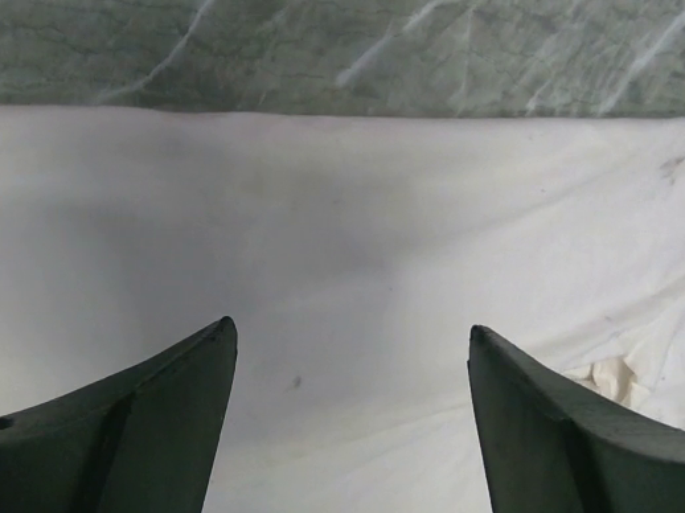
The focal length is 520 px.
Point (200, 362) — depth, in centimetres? 12.2 centimetres.
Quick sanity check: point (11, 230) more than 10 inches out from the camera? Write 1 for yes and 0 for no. 0
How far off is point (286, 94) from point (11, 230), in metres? 0.086 metres.
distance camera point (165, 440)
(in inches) 4.0 inches.
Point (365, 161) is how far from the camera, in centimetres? 18.3 centimetres.
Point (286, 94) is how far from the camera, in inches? 6.4 inches.
